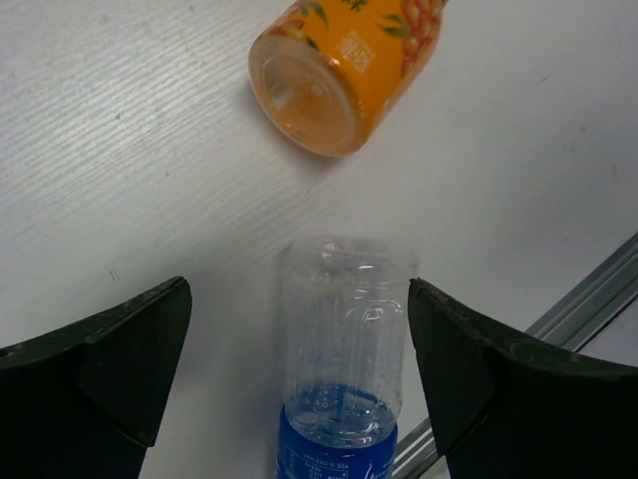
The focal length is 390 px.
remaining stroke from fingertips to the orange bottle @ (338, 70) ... 5.9 centimeters
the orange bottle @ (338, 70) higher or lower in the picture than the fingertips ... higher
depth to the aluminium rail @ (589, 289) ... 31.3 centimeters
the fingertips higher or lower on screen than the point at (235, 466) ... higher
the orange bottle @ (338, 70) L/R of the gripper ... right
